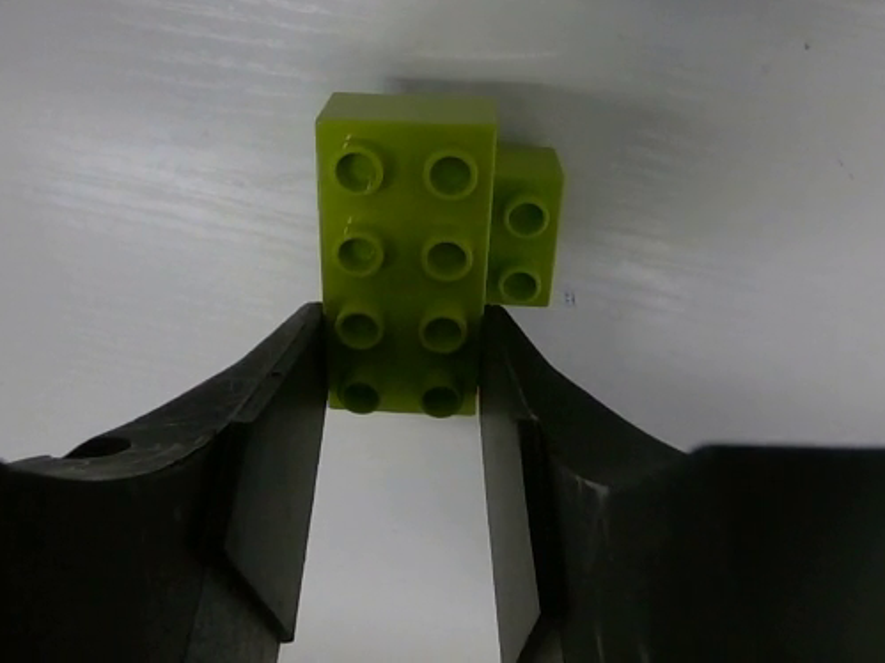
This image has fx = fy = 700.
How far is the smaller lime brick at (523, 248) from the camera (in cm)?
15.3
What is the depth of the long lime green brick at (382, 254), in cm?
12.7
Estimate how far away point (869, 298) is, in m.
0.18
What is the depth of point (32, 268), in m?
0.18
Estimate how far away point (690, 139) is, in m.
0.16
